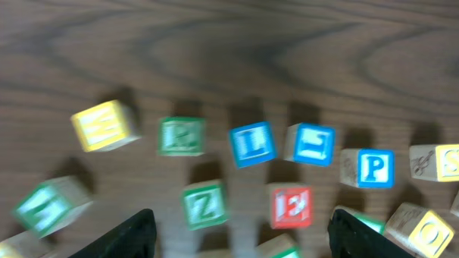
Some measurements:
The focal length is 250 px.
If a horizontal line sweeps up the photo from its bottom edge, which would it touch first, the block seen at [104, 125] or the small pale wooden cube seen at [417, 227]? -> The small pale wooden cube.
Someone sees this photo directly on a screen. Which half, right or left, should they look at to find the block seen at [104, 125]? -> Left.
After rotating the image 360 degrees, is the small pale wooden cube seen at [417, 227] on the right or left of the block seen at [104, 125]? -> Right.
